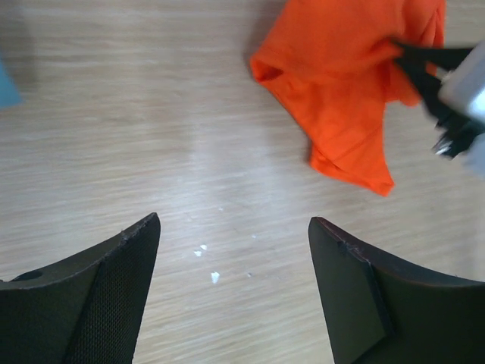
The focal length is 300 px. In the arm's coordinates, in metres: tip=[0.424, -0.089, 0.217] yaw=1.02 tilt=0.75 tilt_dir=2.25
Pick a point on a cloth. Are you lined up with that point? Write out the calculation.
Cloth: at (326, 56)
Going straight down, the gripper lands at: (184, 170)
Gap right in the picture ≈ 0.126 m
Gap up in the picture ≈ 0.114 m
Picture right, in the arm's axes = (cos(yaw), sin(yaw)) = (cos(1.02), sin(1.02)) = (0.523, 0.852)
Picture up, in the arm's axes = (-sin(yaw), cos(yaw)) = (-0.852, 0.523)
Move = gap right * picture right + gap up * picture up = 0.126 * (0.523, 0.852) + 0.114 * (-0.852, 0.523) = (-0.031, 0.167) m
Goal = tip + move = (0.424, -0.089) + (-0.031, 0.167) = (0.393, 0.078) m
Length of the move = sqrt((-0.031)^2 + 0.167^2) = 0.170 m
Lined up (within 0.02 m)? 0.170 >= 0.02, so no
